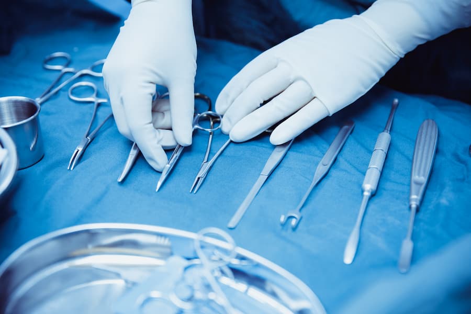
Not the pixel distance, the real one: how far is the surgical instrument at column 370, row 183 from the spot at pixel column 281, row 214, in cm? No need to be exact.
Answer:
Best guess: 9 centimeters.
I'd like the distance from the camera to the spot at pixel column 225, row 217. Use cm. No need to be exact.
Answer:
58 centimeters, roughly.
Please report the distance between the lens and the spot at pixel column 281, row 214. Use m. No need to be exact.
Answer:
Close to 0.59 meters.
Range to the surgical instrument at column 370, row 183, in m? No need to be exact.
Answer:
Close to 0.60 meters.
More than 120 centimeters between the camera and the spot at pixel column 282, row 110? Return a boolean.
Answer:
false
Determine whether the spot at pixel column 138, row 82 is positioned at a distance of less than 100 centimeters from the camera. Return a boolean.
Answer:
true
